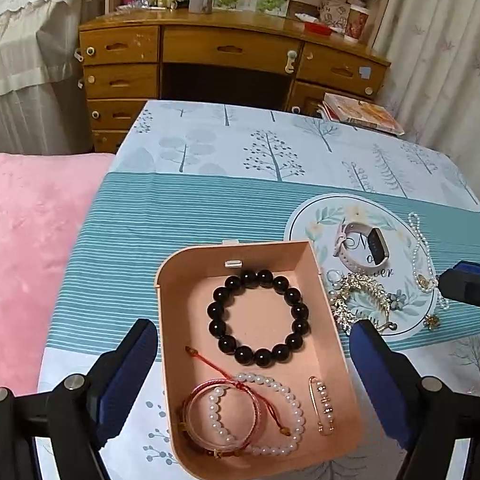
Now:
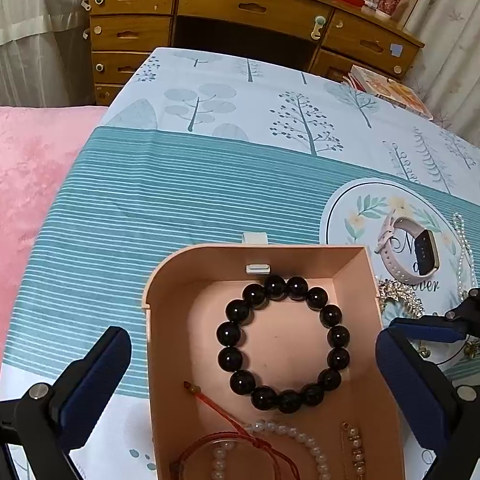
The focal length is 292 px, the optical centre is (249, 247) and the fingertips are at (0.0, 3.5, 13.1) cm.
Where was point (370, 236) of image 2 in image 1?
[327, 239]
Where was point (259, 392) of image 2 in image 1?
[239, 350]
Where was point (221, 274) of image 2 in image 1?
[208, 271]
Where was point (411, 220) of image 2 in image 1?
[363, 223]
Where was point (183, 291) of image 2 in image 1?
[183, 284]
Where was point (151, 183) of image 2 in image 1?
[154, 213]
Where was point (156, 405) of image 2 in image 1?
[167, 367]
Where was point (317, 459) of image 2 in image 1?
[291, 405]
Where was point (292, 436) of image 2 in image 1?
[268, 384]
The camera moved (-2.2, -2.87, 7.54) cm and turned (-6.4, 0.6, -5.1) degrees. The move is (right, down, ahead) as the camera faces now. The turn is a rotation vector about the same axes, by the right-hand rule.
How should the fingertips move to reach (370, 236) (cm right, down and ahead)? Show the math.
Match in image 1: (327, 239)
Lens distortion: too large to triangulate
Depth ≈ 24.8 cm
Right of the camera ≈ 11.0 cm
Down from the camera ≈ -1.0 cm
Offset = (right, down, depth) - fingertips = (11.0, -1.0, 24.8) - (0.0, 3.5, 13.1) = (11.0, -4.5, 11.7) cm
Between the fingers? no
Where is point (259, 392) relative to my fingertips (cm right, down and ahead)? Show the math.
Match in image 1: (239, 350)
Lens distortion: too large to triangulate
Depth ≈ 15.2 cm
Right of the camera ≈ 0.5 cm
Down from the camera ≈ 8.3 cm
Offset = (right, down, depth) - fingertips = (0.5, 8.3, 15.2) - (0.0, 3.5, 13.1) = (0.5, 4.8, 2.1) cm
Between the fingers? no
